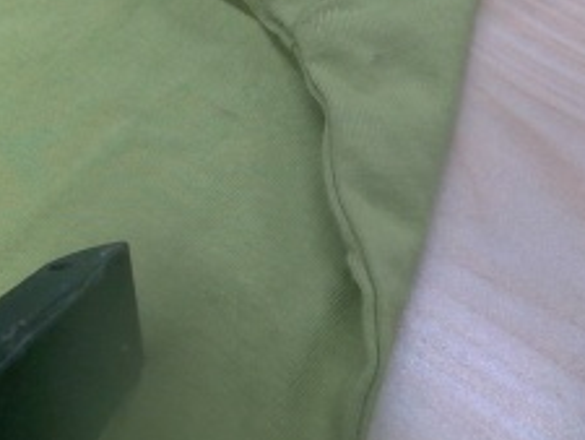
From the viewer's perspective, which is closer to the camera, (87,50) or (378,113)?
(378,113)

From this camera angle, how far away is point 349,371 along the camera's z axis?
0.313 feet

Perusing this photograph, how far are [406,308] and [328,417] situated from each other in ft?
0.077

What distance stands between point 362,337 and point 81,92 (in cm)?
8.3

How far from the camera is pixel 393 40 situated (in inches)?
4.58

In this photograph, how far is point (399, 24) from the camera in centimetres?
11.8

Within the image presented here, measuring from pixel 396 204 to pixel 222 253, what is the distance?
3.4 centimetres

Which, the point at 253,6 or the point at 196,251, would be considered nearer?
the point at 196,251

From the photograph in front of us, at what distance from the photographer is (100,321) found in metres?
0.077

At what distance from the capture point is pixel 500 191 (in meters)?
0.109

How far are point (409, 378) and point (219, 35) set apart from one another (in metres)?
0.089

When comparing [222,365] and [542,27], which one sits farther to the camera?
[542,27]

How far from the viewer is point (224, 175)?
0.117 metres

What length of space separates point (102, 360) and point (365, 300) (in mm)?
40

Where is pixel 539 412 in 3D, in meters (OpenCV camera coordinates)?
(0.041, 0.032, 0.089)

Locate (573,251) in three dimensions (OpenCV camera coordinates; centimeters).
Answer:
(5.3, 0.6, 10.1)

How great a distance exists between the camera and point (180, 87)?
12.9 centimetres

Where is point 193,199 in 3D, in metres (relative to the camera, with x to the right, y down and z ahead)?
(-0.019, -0.004, 0.115)

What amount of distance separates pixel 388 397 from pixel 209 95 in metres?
0.075

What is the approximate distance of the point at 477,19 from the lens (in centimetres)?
13.0

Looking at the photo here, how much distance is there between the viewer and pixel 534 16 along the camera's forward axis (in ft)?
0.425
